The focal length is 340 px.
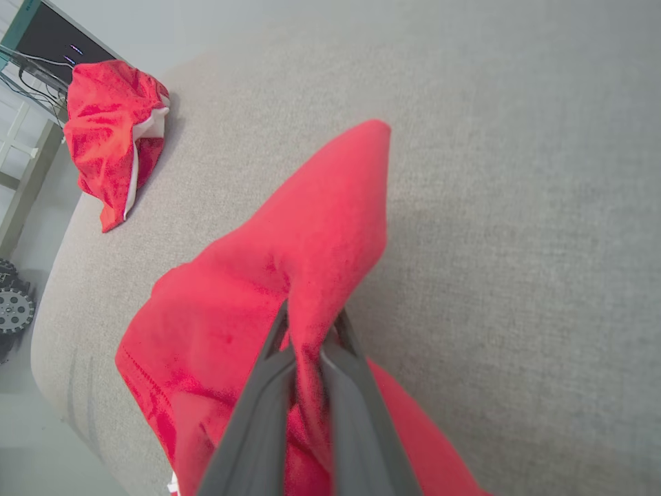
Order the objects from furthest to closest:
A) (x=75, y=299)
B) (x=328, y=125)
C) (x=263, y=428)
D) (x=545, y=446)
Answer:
(x=75, y=299), (x=328, y=125), (x=545, y=446), (x=263, y=428)

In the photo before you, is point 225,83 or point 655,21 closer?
point 655,21

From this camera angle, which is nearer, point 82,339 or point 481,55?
point 481,55

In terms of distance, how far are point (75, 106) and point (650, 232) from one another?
1.627 ft

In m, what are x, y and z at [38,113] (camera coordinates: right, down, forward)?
(-1.597, -0.744, 1.765)

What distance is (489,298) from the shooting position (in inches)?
5.48

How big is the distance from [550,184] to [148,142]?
1.185ft

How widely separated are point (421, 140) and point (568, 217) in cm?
8.0

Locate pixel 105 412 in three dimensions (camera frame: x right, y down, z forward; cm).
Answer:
(-20.1, 14.6, 27.5)

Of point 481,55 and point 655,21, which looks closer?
point 655,21

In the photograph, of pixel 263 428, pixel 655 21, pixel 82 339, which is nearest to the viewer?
pixel 263 428

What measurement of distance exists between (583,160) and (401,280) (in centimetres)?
8.5

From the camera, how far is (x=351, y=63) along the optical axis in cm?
24.5

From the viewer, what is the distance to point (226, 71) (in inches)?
14.08

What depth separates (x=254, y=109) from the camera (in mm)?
288

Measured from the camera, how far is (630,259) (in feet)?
0.40

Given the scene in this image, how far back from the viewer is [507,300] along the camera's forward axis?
5.34 inches

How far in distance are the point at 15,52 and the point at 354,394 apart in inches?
66.80

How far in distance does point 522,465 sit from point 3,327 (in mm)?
1612

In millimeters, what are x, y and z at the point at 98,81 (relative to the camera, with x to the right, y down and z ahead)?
(-240, -172, 342)

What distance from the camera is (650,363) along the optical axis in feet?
0.35

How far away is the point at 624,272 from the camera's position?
0.12m

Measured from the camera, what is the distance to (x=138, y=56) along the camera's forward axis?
0.89 metres
